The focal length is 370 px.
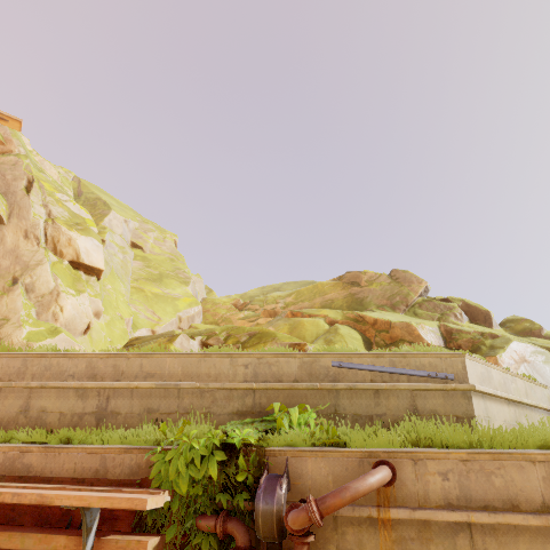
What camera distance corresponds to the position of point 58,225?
12.4 metres

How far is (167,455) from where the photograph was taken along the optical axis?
421 centimetres

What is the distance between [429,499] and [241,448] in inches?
80.8

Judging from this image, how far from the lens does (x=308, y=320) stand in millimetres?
14893

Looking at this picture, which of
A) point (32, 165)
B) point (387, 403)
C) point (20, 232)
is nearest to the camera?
point (387, 403)

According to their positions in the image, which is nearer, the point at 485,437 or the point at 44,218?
the point at 485,437

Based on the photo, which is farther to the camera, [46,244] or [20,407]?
[46,244]

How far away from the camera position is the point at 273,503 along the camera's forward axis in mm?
3547

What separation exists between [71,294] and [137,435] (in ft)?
24.6

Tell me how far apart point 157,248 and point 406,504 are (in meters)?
19.3

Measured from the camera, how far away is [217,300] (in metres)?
20.4

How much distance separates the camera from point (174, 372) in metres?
6.35

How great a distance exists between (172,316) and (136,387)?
10.5 meters

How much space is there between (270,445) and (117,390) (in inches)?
127

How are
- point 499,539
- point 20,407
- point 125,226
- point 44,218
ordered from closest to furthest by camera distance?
point 499,539, point 20,407, point 44,218, point 125,226

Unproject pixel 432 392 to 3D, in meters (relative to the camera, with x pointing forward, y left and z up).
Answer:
(5.79, -2.59, -1.94)

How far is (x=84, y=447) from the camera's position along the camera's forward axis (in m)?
4.69

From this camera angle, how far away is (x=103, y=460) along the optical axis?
15.0ft

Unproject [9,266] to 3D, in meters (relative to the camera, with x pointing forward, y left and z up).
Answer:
(10.88, 7.61, 0.19)

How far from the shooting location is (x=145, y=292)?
16.9 m

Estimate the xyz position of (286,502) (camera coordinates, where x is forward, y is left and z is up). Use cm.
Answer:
(377, -13, -243)

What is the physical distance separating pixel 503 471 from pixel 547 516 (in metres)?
0.45

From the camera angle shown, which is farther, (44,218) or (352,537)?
(44,218)
